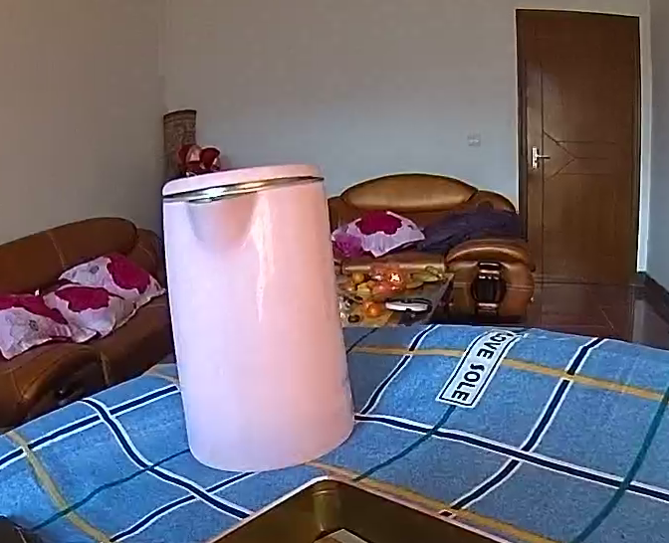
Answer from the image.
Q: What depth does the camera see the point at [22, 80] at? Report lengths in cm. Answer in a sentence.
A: From the viewpoint of this photo, the point at [22, 80] is 317.5 cm away.
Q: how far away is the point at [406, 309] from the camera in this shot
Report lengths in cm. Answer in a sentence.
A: The point at [406, 309] is at a depth of 275.5 cm.
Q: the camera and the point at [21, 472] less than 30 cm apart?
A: No
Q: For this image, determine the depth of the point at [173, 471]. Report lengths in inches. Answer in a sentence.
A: The distance between the lens and the point at [173, 471] is 17.3 in.
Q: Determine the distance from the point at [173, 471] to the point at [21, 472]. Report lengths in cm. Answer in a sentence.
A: The segment joining the point at [173, 471] and the point at [21, 472] has a length of 12.9 cm.
